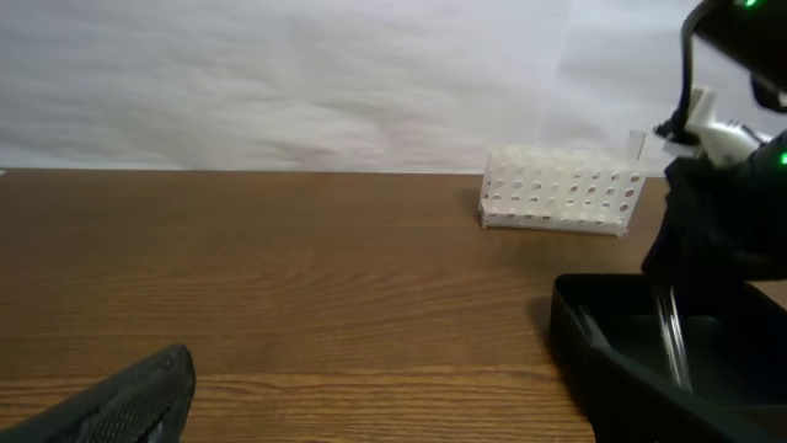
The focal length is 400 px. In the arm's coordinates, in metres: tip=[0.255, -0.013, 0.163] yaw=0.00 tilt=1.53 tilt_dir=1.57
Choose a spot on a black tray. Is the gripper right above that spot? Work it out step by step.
Black tray: pixel (641, 410)
Going straight down, the gripper lands: below the image
Gap right in the image ≈ 0.048 m
Gap up in the image ≈ -0.018 m (as if seen from straight overhead; perspective puts the point's pixel above the landing spot)
Image right, in the arm's axes = (cos(yaw), sin(yaw)) = (cos(0.00), sin(0.00)) = (1.000, 0.000)
Image up, in the arm's axes = (-sin(yaw), cos(yaw)) = (0.000, 1.000)
Move = gap right × image right + gap up × image up = 0.048 × (1.000, 0.000) + (-0.018) × (0.000, 1.000) = (0.048, -0.018) m
New position = tip + move = (0.255, -0.013) + (0.048, -0.018) = (0.303, -0.031) m
Length of the move = √(0.048² + (-0.018)²) = 0.051 m
Lined up (within 0.02 m)? 0.051 ≥ 0.02, so no
